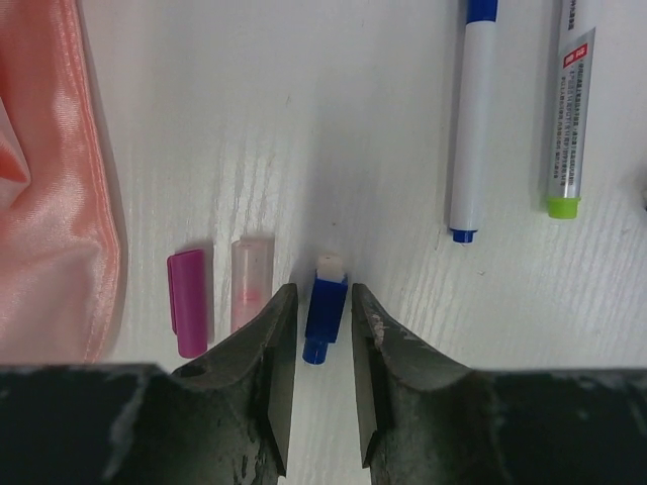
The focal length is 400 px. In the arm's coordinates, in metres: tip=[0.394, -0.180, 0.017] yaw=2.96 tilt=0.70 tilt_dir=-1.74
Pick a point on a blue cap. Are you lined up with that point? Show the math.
Blue cap: at (461, 236)
Going straight down, the gripper lands at: (323, 292)
Error right in the image ≈ 0.049 m
Error up in the image ≈ 0.022 m
Image right, in the arm's axes = (cos(yaw), sin(yaw)) = (cos(2.96), sin(2.96)) = (-0.984, 0.181)
Image up, in the arm's axes = (-sin(yaw), cos(yaw)) = (-0.181, -0.984)
Move = error right × image right + error up × image up = 0.049 × (-0.984, 0.181) + 0.022 × (-0.181, -0.984) = (-0.052, -0.013) m
Goal = tip + move = (0.394, -0.180) + (-0.052, -0.013) = (0.342, -0.193) m
Length of the move = √((-0.052)² + (-0.013)²) = 0.054 m
Lined up (within 0.02 m)? 0.054 ≥ 0.02, so no
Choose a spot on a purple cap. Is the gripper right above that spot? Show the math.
Purple cap: at (187, 287)
Going straight down, the gripper lands at: (323, 292)
Error right in the image ≈ -0.049 m
Error up in the image ≈ 0.004 m
Image right, in the arm's axes = (cos(yaw), sin(yaw)) = (cos(2.96), sin(2.96)) = (-0.984, 0.181)
Image up, in the arm's axes = (-sin(yaw), cos(yaw)) = (-0.181, -0.984)
Move = error right × image right + error up × image up = -0.049 × (-0.984, 0.181) + 0.004 × (-0.181, -0.984) = (0.047, -0.013) m
Goal = tip + move = (0.394, -0.180) + (0.047, -0.013) = (0.441, -0.193) m
Length of the move = √(0.047² + (-0.013)²) = 0.049 m
Lined up (within 0.02 m)? 0.049 ≥ 0.02, so no
